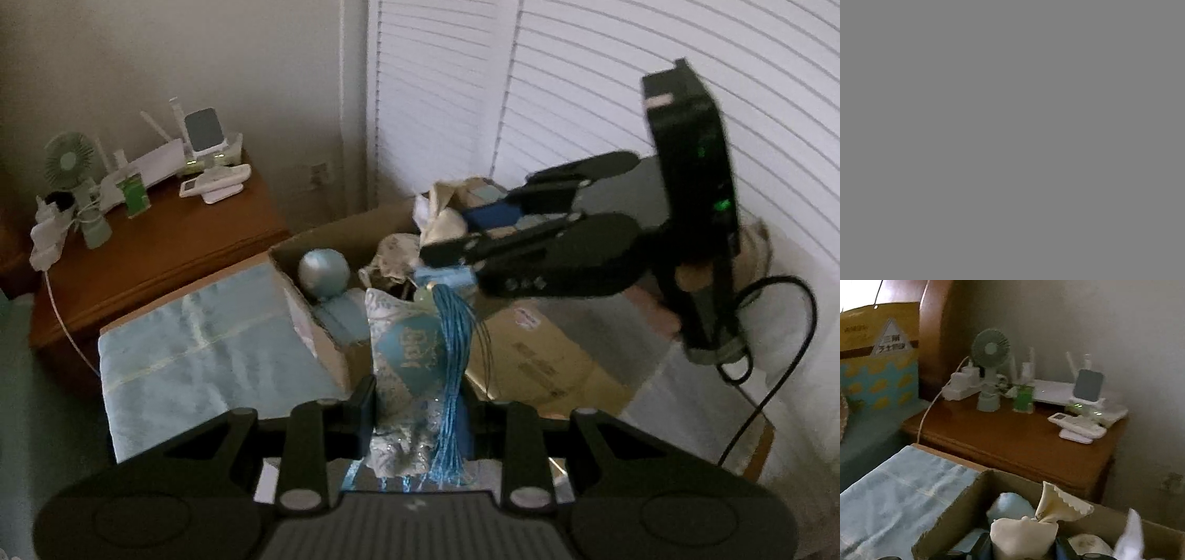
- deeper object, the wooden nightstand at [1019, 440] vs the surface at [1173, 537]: wooden nightstand at [1019, 440]
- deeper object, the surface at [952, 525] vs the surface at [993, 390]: surface at [993, 390]
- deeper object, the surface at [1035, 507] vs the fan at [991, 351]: fan at [991, 351]
